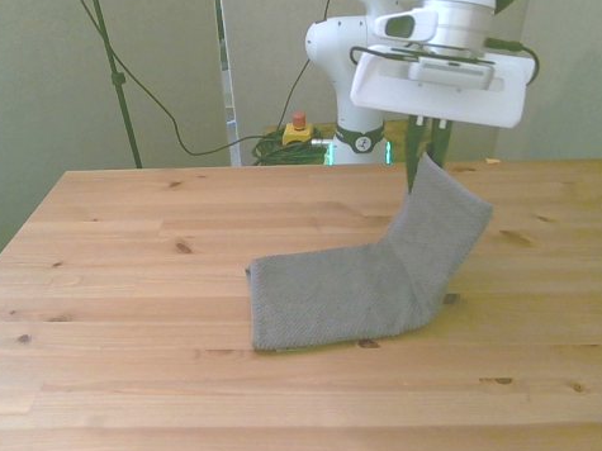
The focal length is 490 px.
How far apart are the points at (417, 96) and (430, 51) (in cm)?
5.2
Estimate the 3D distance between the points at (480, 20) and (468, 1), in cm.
2.6
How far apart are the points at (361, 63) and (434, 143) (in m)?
0.131
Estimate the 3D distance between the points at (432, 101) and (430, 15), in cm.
9.6
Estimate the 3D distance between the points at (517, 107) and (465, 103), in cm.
5.8
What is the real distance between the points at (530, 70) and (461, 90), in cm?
8.1
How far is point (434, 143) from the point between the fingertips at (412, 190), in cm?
6.7
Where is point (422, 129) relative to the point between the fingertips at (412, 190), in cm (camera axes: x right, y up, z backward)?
0.3, 7.2, 3.6
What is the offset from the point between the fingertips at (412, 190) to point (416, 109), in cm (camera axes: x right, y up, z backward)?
-0.8, 9.4, 4.9
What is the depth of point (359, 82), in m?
0.573
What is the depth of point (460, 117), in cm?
57.4
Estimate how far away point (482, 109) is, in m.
0.568
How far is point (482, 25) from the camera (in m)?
0.527
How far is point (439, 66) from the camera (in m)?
0.559
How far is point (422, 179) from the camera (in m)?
0.608
